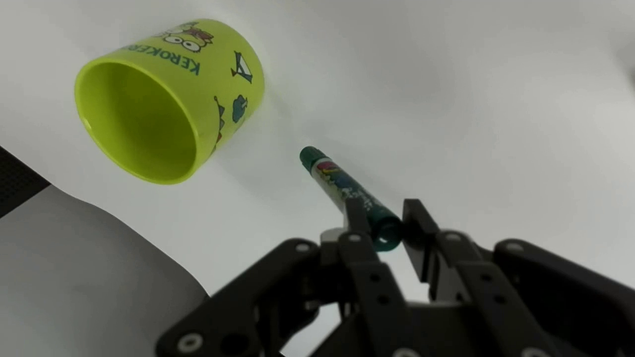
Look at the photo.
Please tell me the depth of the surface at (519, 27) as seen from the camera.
Its depth is about 21.0cm.
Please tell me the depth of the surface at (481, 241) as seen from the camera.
Its depth is about 30.9cm.
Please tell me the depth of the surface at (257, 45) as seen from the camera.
Its depth is about 26.6cm.
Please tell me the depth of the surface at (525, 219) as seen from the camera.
Its depth is about 28.3cm.
